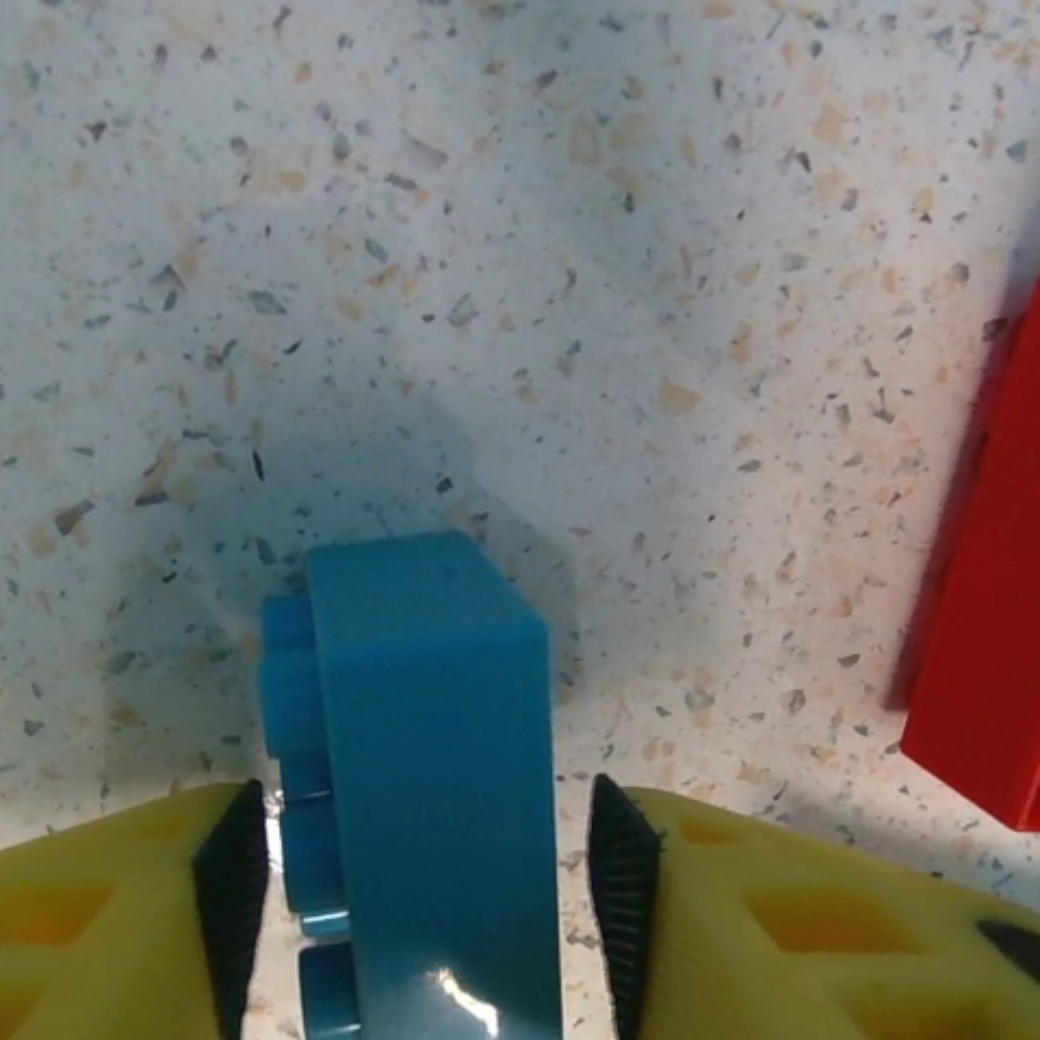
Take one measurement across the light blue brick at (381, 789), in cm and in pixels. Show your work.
True size ≈ 2.5 cm
Endpoints: (283, 792), (554, 784)
Apparent size = √((554 - 283)² + (792 - 784)²) = 271 px
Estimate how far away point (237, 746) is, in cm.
10.0
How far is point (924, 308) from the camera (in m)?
0.103
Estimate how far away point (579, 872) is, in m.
0.113
